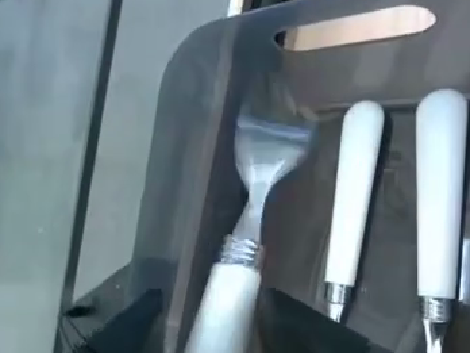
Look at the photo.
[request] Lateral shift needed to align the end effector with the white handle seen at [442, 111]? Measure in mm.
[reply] It's 97 millimetres to the right.
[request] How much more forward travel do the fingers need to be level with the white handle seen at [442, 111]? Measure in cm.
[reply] 8.2 centimetres in the pointing direction.
